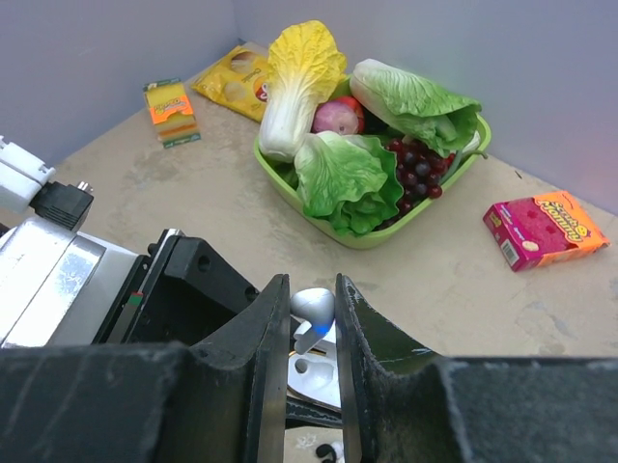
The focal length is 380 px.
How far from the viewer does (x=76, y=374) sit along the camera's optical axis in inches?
1.28

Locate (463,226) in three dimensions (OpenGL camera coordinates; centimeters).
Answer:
(24.0, 1.8, -61.8)

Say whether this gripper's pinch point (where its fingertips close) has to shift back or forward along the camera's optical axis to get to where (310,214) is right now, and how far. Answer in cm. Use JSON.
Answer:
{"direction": "forward", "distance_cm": 31.4}

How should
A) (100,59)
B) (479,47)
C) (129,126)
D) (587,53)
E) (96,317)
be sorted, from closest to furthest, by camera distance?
1. (96,317)
2. (587,53)
3. (479,47)
4. (100,59)
5. (129,126)

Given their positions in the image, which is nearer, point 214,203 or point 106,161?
point 214,203

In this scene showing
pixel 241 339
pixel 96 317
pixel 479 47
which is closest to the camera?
pixel 241 339

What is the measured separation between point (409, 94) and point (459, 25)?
18.5cm

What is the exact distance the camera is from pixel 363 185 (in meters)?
0.444

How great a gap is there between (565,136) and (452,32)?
9.82 inches

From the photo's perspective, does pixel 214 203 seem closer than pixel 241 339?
No

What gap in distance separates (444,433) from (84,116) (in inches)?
32.33

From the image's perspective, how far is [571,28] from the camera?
0.509 metres

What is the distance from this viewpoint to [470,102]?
0.459 meters

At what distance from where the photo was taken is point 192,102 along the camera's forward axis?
2.498 ft

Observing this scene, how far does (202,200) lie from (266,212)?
0.364 feet

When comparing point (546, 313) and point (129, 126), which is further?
point (129, 126)

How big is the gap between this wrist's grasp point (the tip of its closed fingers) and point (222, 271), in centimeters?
5.3

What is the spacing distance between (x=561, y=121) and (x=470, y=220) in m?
0.210

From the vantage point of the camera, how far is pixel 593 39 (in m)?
0.503

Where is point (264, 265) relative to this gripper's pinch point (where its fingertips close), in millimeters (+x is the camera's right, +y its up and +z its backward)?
(-77, -24, -416)

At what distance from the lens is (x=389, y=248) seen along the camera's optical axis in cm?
59.0

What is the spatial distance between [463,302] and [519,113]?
0.338 metres

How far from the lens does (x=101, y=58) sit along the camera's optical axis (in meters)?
0.665

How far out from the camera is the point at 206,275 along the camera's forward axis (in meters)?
0.172

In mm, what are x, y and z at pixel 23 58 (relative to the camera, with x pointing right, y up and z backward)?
(-446, 273, -572)

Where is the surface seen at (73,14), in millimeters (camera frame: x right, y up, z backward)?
(-387, 355, -598)

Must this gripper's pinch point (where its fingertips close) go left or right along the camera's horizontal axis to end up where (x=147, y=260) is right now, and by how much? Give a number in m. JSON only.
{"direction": "left", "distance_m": 0.076}
